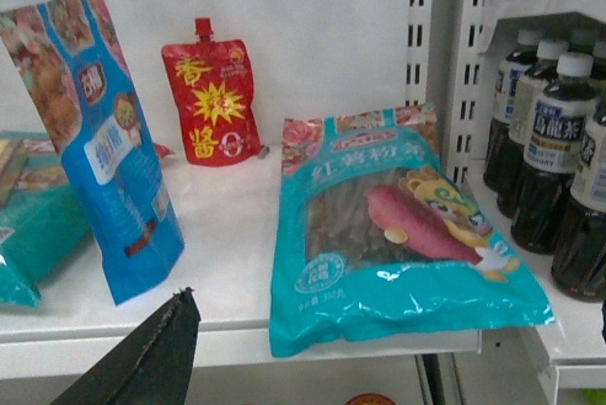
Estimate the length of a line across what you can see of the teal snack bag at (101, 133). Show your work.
Real size ≈ 22.5 cm
Edge pixels: (44, 3), (165, 278)
Apparent size = √((165 − 44)² + (278 − 3)²) = 300 px
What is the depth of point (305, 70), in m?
0.63
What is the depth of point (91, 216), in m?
0.36
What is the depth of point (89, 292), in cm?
41.5
